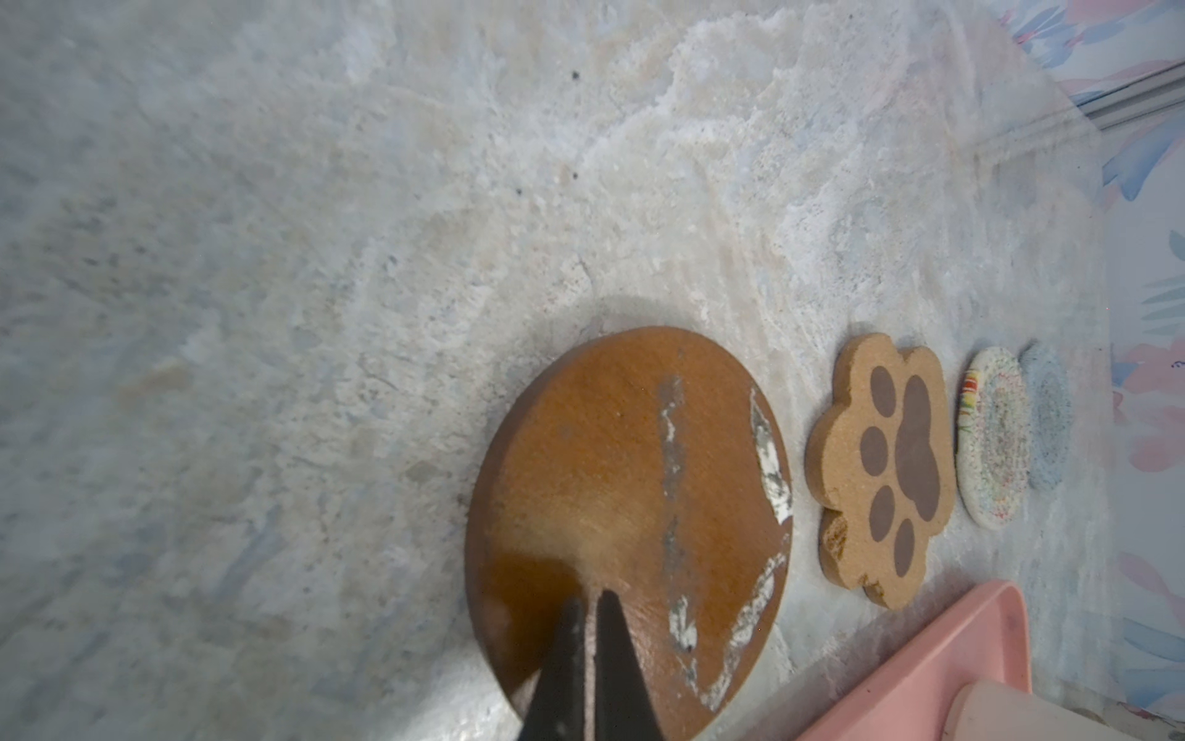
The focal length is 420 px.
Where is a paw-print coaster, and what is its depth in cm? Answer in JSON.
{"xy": [878, 449], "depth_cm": 17.5}
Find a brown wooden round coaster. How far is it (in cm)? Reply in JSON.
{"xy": [631, 492], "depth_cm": 10.5}
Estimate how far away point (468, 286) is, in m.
0.10
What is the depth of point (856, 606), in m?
0.18
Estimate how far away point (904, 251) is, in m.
0.20
